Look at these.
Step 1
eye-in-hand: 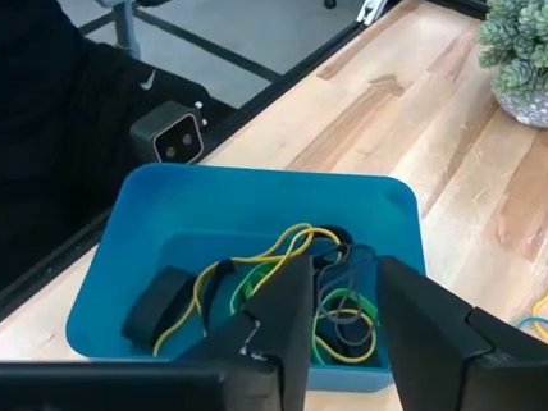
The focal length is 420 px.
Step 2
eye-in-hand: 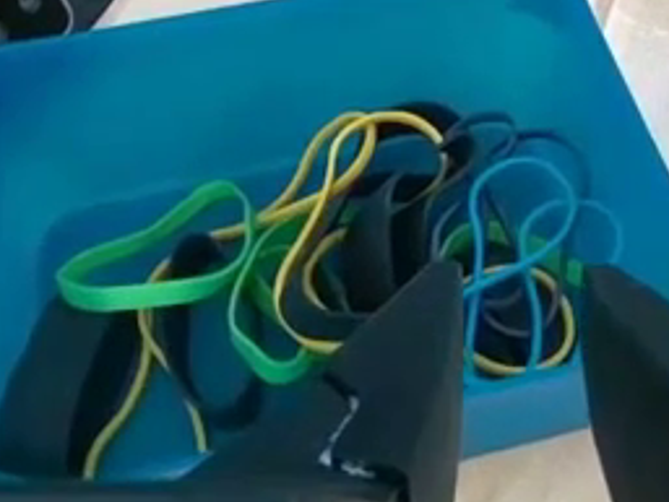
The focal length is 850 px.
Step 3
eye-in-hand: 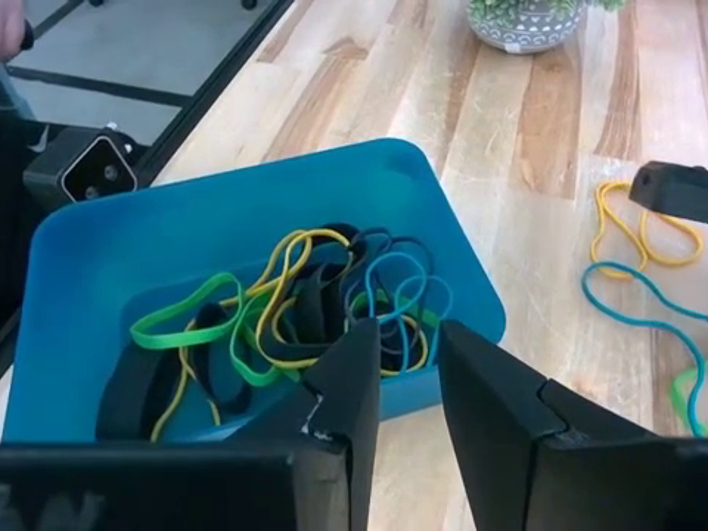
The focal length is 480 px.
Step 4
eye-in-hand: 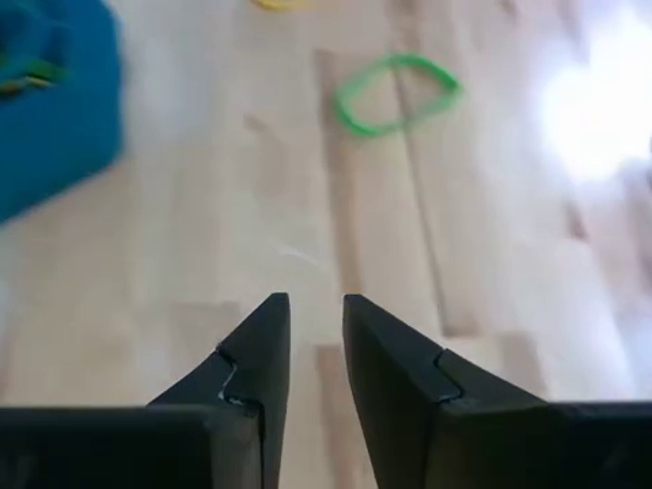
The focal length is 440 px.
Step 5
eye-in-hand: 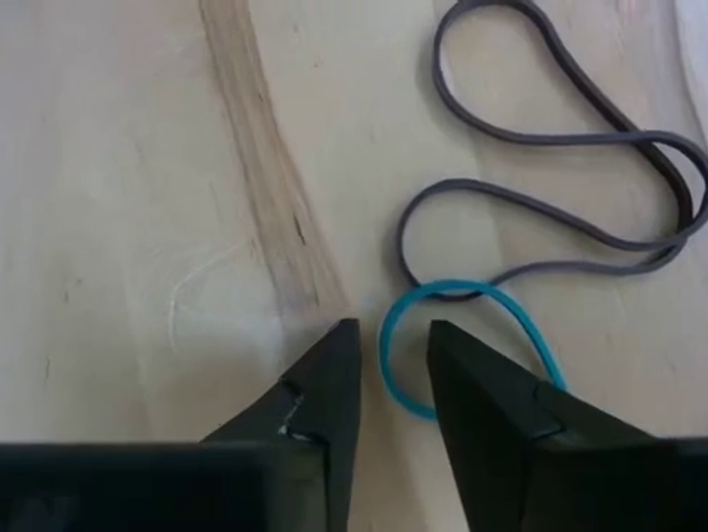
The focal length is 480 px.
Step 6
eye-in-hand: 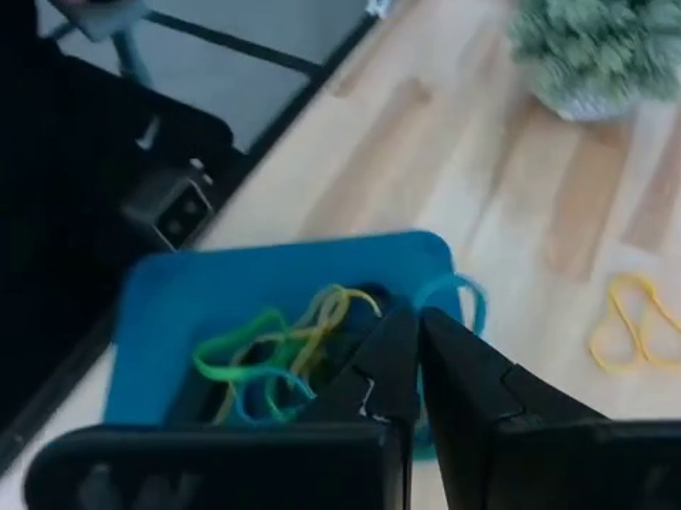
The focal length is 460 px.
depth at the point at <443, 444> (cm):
8.2
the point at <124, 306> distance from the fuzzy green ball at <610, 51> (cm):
34.5
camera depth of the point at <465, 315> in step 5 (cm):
10.6
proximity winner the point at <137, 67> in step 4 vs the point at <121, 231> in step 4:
point at <121, 231> in step 4
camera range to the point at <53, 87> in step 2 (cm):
25.0
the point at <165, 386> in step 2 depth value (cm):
25.0
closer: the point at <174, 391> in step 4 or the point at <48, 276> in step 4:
point at <174, 391> in step 4
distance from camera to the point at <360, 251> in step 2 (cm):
23.4
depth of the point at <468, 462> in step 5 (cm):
8.1
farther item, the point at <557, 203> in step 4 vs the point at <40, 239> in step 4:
point at <557, 203> in step 4
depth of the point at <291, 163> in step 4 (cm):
21.1
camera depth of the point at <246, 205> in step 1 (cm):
29.9
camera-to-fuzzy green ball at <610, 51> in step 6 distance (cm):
29.6
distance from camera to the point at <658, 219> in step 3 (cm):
29.3
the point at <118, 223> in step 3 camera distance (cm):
24.1
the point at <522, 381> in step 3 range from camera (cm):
7.3
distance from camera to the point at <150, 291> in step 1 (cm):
27.3
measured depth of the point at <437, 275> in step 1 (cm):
29.8
